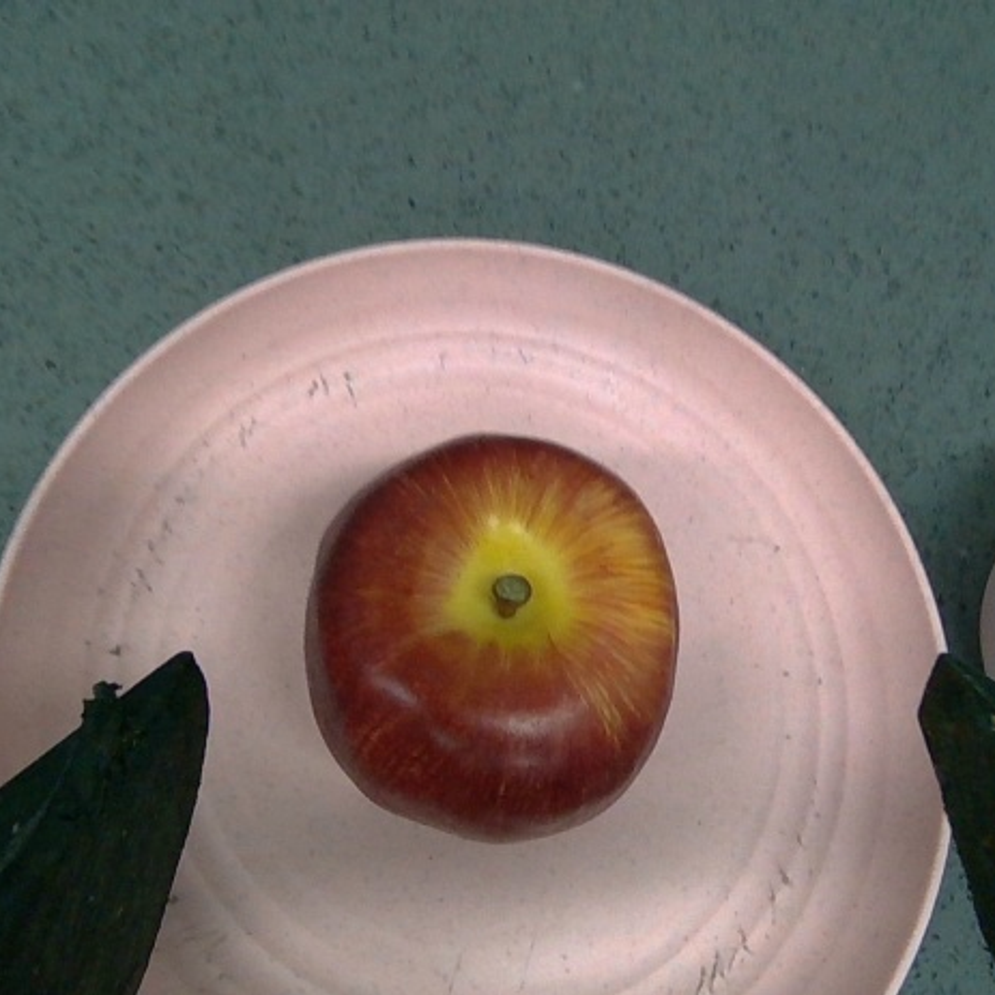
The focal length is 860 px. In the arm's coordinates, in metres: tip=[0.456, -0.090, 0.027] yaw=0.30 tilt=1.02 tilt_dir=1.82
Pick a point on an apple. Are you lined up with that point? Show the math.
Apple: at (493, 613)
Where the gripper would land if it went straight down: (503, 775)
Error right in the picture ≈ -0.002 m
Error up in the picture ≈ 0.026 m
Picture right, in the arm's axes = (cos(yaw), sin(yaw)) = (cos(0.30), sin(0.30)) = (0.955, 0.296)
Picture up, in the arm's axes = (-sin(yaw), cos(yaw)) = (-0.296, 0.955)
Move = error right × picture right + error up × picture up = -0.002 × (0.955, 0.296) + 0.026 × (-0.296, 0.955) = (-0.010, 0.024) m
Target = tip + move = (0.456, -0.090) + (-0.010, 0.024) = (0.446, -0.066) m
Length of the move = √((-0.010)² + 0.024²) = 0.026 m
Lined up (within 0.02 m)? 0.026 ≥ 0.02, so no
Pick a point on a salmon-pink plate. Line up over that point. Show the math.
Salmon-pink plate: at (751, 890)
Where the gripper would land if it went straight down: (503, 775)
Error right in the picture ≈ 0.071 m
Error up in the picture ≈ -0.010 m
Picture right, in the arm's axes = (cos(yaw), sin(yaw)) = (cos(0.30), sin(0.30)) = (0.955, 0.296)
Picture up, in the arm's axes = (-sin(yaw), cos(yaw)) = (-0.296, 0.955)
Move = error right × picture right + error up × picture up = 0.071 × (0.955, 0.296) + (-0.010) × (-0.296, 0.955) = (0.071, 0.011) m
Target = tip + move = (0.456, -0.090) + (0.071, 0.011) = (0.527, -0.079) m
Length of the move = √(0.071² + 0.011²) = 0.072 m
Lined up before moving (within 0.02 m)? 0.072 ≥ 0.02, so no
